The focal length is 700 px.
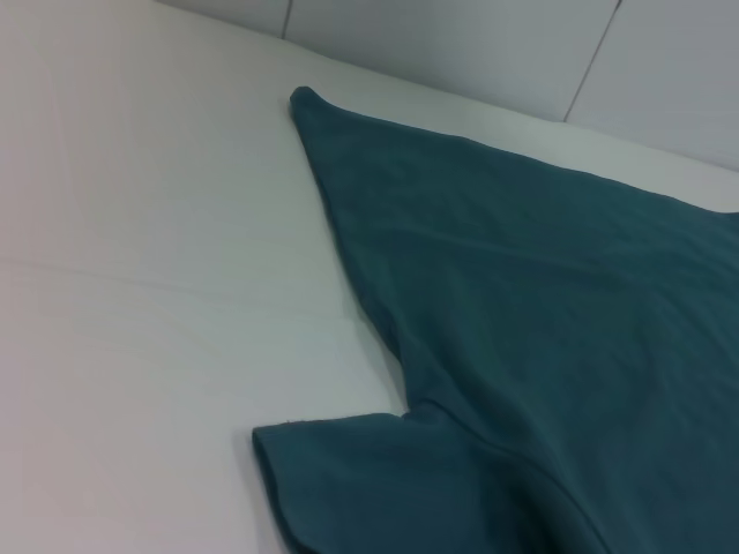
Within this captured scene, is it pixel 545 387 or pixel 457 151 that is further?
pixel 457 151

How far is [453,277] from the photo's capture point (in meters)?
0.420

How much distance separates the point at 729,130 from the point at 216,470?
1.004 meters

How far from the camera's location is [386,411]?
0.969 ft

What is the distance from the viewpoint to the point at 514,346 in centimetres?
37.2

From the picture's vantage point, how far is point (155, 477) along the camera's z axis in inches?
8.97

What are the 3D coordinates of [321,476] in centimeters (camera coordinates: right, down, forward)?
(-1.4, 6.9, 24.9)

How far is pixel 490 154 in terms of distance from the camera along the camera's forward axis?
0.667m

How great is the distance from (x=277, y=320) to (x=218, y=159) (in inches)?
7.18

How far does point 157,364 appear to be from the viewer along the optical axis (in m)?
0.276

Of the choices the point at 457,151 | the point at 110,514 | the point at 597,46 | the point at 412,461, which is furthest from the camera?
the point at 597,46

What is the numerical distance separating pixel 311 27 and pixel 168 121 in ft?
1.287

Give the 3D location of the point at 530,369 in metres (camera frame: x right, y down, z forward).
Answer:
(0.085, 0.045, 0.355)

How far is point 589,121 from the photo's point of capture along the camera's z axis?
95.7cm

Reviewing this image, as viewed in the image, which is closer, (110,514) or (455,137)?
(110,514)

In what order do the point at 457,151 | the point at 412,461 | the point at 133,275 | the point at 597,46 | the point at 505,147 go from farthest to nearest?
1. the point at 597,46
2. the point at 505,147
3. the point at 457,151
4. the point at 133,275
5. the point at 412,461

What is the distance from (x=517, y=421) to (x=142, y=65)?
0.443m

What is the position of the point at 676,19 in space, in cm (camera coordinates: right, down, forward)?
(40.2, -33.7, 90.9)

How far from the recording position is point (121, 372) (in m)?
0.265

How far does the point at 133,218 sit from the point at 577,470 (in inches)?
9.75

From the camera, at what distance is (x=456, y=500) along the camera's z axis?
261mm

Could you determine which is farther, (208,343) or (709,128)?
(709,128)

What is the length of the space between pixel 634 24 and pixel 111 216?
2.546ft
